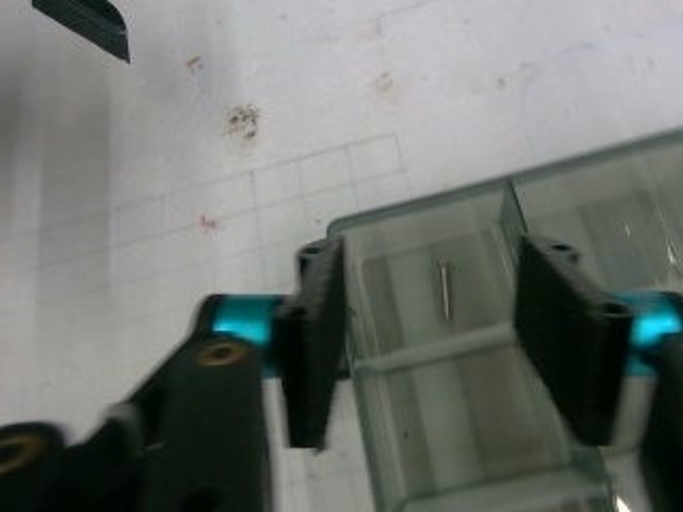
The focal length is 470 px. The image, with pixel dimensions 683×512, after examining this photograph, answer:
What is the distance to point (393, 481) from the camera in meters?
0.17

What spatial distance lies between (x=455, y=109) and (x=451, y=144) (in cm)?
1.8

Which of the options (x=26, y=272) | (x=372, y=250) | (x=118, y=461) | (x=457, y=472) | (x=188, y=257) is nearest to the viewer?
(x=118, y=461)

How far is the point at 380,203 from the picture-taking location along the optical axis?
8.05 inches

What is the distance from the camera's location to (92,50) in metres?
0.28

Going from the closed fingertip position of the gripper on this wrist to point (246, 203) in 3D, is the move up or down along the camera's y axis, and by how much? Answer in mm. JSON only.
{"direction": "up", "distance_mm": 31}

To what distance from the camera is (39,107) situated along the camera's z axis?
0.28 meters

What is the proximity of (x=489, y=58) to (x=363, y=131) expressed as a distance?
0.07m

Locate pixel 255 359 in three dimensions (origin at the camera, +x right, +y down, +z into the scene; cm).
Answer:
(-1.2, 1.5, 6.9)

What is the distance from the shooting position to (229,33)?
0.848 feet

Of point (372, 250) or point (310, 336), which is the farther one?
point (372, 250)

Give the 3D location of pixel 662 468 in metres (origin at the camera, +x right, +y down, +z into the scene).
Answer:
(0.045, 0.030, 0.060)

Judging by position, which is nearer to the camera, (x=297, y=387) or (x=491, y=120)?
(x=297, y=387)

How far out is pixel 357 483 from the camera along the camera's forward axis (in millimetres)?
173

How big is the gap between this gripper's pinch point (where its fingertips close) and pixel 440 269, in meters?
0.08

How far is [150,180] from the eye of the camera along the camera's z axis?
24.1 cm

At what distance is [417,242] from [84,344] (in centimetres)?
15.8

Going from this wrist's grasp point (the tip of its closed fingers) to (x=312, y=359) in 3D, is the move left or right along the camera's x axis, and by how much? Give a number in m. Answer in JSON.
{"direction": "left", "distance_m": 0.024}

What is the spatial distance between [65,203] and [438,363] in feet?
0.67

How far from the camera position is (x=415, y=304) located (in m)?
0.19

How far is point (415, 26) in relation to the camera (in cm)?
22.9

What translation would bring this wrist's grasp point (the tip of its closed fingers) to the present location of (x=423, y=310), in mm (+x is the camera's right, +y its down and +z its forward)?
(14, 15, 74)

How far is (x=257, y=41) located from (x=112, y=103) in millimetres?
87

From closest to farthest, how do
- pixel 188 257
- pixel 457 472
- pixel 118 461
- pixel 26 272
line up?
pixel 118 461 < pixel 457 472 < pixel 188 257 < pixel 26 272

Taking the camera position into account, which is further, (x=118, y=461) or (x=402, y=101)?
(x=402, y=101)

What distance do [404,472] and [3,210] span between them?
0.799 feet

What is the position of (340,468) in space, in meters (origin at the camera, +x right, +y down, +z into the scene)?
(0.000, 0.080, 0.176)
